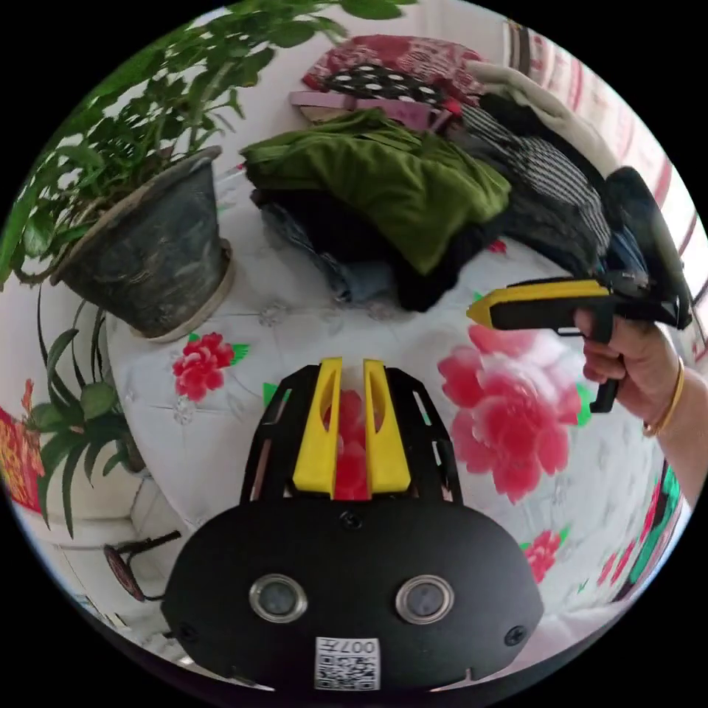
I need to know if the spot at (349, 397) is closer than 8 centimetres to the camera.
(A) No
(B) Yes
(A)
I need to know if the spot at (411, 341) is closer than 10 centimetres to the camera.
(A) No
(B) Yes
(A)
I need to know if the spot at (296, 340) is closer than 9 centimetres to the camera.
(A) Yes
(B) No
(B)
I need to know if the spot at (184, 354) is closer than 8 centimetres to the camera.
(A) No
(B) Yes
(A)
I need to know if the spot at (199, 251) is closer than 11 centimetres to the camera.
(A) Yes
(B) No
(B)
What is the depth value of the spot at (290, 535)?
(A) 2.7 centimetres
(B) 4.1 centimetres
(B)
